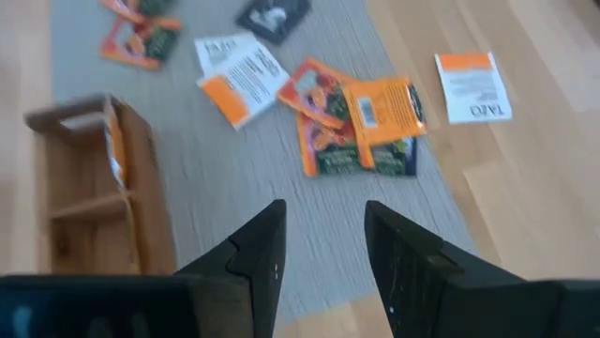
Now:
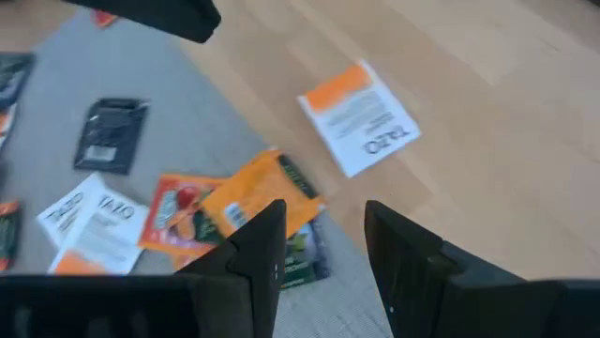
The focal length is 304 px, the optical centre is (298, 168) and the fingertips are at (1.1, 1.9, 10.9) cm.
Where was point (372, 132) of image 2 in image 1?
[480, 100]
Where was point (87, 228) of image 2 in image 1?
[239, 65]
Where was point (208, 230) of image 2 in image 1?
[338, 109]
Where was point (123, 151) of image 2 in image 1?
[280, 29]
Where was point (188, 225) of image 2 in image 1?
[323, 99]
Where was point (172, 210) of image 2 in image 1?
[311, 84]
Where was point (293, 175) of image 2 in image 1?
[414, 101]
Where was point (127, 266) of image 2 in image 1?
[260, 107]
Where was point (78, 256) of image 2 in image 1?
[225, 81]
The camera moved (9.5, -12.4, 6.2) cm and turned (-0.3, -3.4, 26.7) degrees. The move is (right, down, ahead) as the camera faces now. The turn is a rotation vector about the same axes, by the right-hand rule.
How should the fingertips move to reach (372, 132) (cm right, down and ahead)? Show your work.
Match in image 1: (480, 100)
Lens distortion: small
Corrected for the turn = (480, 100) rotated by (0.3, 3.4, -26.7) degrees = (452, 15)
Parallax in y = 15 - 132 = -117 px
Pixels from centre = 15 - 168 = -153 px
Depth = (focal length * move down - pixels from centre * move ahead) / parallax = (304 * (-12.4) - (-153) * 6.2) / (-117) = (-3769.6 - (-948.6)) / (-117) = -2821 / (-117) = 24.1 cm
Right of the camera = (x - centre x) * depth / focal length = (372 - 298) * 24.1 / 304 = 5.9 cm
Down from the camera = (y - centre y) * depth / focal length = (132 - 168) * 24.1 / 304 = -2.9 cm
Offset = (right, down, depth) - fingertips = (5.9, -2.9, 24.1) - (1.1, 1.9, 10.9) = (4.8, -4.8, 13.2) cm
Between the fingers? no
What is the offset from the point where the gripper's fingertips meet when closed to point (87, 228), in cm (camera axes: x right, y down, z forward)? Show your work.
Match in image 1: (239, 65)
Lens distortion: small
Corrected for the turn = (239, 65) rotated by (0.3, 3.4, -26.7) degrees = (217, 98)
Parallax in x = 217 - 87 = 130 px
Pixels from centre = 217 - 298 = -81 px
Depth = (focal length * move right - pixels from centre * move ahead) / parallax = (304 * 9.5 - (-81) * 6.2) / 130 = (2888 - (-502.2)) / 130 = 3390.2 / 130 = 26.1 cm
Right of the camera ≈ -18.3 cm
Down from the camera ≈ 5.2 cm
Offset = (right, down, depth) - fingertips = (-18.3, 5.2, 26.1) - (1.1, 1.9, 10.9) = (-19.4, 3.3, 15.2) cm
Between the fingers? no
